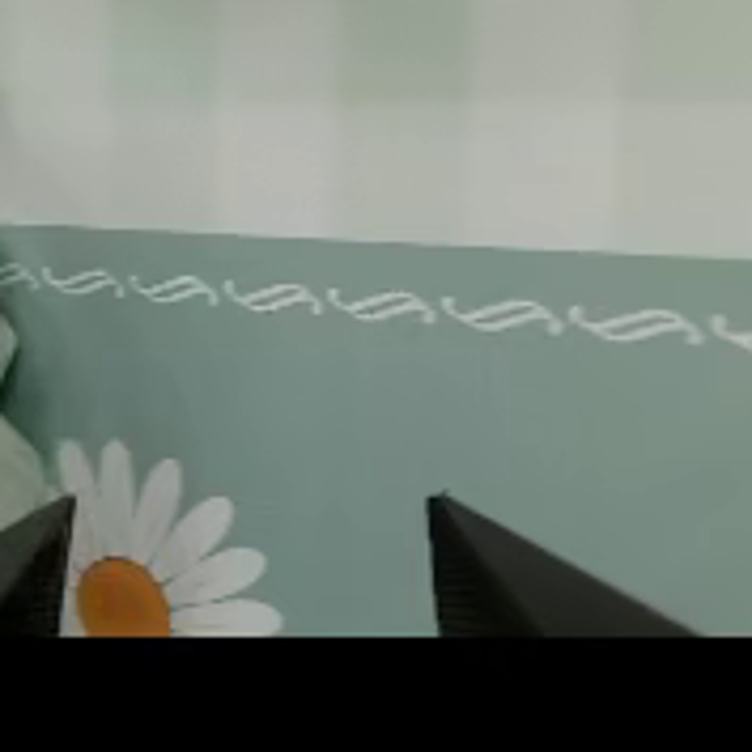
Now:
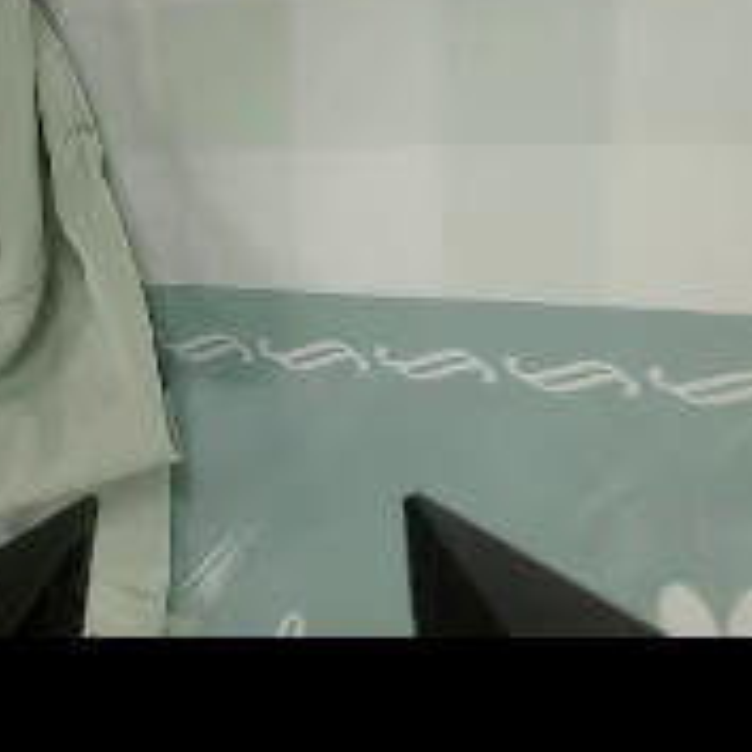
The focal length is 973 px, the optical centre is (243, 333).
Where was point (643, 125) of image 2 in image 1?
out of view
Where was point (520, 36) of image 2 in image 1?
out of view
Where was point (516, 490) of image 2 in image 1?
out of view
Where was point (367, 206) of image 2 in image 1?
out of view
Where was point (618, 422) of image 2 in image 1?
out of view
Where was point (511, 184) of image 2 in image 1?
out of view
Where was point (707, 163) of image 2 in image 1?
out of view
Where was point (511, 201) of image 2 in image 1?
out of view
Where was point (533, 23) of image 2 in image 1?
out of view
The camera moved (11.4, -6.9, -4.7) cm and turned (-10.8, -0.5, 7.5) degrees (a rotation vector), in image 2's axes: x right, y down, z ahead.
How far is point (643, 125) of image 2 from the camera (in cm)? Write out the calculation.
In image 1: out of view, so can't triangulate
Depth ≈ 23.2 cm
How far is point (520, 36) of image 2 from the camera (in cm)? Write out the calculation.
In image 1: out of view, so can't triangulate
Depth ≈ 23.7 cm
